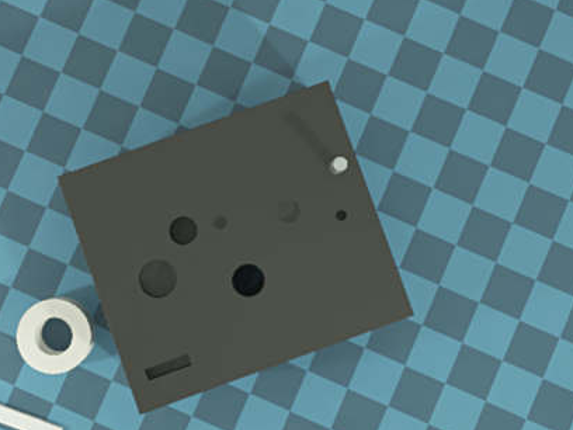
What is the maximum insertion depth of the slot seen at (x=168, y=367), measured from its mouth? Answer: 8 mm
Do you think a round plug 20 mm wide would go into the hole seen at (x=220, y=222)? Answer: no
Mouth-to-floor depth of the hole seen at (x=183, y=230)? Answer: 23 mm
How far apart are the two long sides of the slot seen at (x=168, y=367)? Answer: 9 mm
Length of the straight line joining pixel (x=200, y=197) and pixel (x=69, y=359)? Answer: 183 mm
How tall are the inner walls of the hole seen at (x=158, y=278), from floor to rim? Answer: 9 mm
